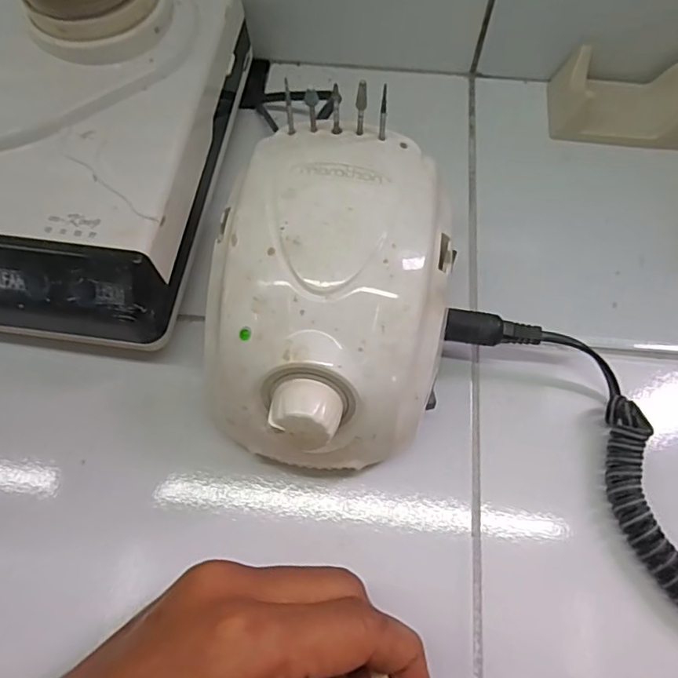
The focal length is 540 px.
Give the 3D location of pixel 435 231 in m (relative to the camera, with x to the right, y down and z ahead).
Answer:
(0.040, -0.045, 0.226)

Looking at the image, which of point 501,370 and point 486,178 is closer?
point 501,370

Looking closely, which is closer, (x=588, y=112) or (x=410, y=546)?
(x=410, y=546)

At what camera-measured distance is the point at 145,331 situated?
0.799 ft

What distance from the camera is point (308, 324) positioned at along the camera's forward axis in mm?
207

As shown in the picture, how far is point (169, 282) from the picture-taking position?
254 mm

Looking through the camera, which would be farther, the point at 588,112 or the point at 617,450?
the point at 588,112

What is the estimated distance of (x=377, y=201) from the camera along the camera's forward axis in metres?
0.22

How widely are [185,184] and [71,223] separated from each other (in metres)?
0.06

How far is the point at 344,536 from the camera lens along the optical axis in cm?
24.8

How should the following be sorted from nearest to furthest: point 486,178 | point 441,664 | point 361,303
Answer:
point 361,303, point 441,664, point 486,178

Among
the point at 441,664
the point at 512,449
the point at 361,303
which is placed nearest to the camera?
the point at 361,303

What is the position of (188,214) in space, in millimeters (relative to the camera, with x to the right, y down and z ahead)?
(-74, -61, 266)

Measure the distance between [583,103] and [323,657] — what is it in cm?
31.8

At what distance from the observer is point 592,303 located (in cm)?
29.3

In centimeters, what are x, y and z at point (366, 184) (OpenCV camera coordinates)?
(1.1, -6.4, 22.4)

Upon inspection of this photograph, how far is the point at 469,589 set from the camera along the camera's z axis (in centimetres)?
23.9

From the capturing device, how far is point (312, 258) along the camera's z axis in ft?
0.69

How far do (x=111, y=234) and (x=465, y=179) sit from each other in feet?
0.67

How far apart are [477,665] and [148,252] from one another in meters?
0.22

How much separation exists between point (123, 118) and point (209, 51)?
0.193 ft

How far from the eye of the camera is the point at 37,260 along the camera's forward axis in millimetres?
229

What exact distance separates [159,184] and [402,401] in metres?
0.14
